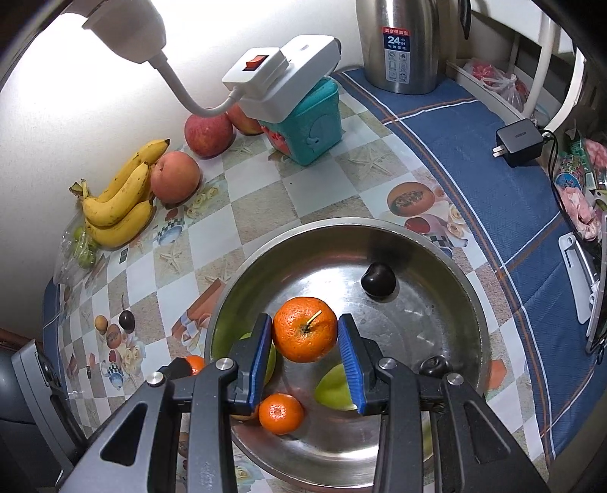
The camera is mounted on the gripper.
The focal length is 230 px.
Subtracting the depth of the stemmed orange located at [304, 329] from that of the dark cherry located at [378, 282] gives 0.07 m.
The camera sees the steel bowl located at [448, 266] at a depth of 0.16 m.
The depth of the surface at [144, 93] is 0.23 m.
The surface at [243, 219] is at a depth of 0.25 m.
Weighing the surface at [157, 316] against the surface at [430, 336] for camera distance, the nearer is the surface at [430, 336].
The surface at [290, 269] is at a depth of 0.21 m.
The surface at [127, 118] sits 0.25 m from the camera.
